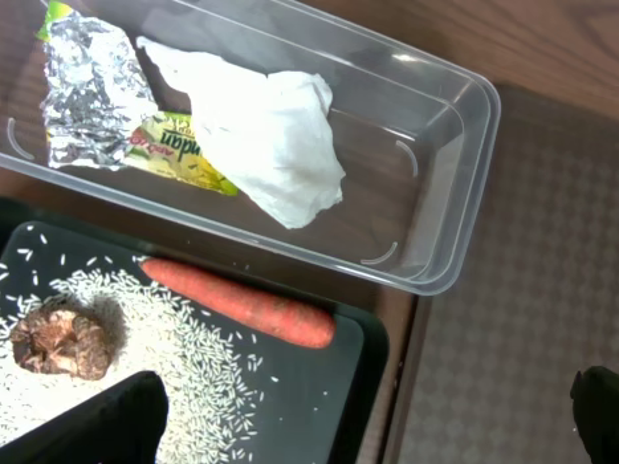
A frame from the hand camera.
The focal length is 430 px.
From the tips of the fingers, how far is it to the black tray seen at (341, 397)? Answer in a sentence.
The distance separating the black tray from the fingertips is 22.9 cm.
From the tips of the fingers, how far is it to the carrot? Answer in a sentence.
The distance separating the carrot from the fingertips is 20.6 cm.
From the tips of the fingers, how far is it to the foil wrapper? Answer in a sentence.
The distance separating the foil wrapper from the fingertips is 29.4 cm.
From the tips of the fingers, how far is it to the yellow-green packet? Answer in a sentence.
The distance separating the yellow-green packet from the fingertips is 26.1 cm.
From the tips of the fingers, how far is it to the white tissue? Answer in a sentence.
The distance separating the white tissue from the fingertips is 23.2 cm.
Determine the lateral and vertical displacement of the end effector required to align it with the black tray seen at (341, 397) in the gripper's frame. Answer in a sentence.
To line the gripper up with the black tray seen at (341, 397) in its own frame, it should move 2.1 cm to the left and 16.6 cm down.
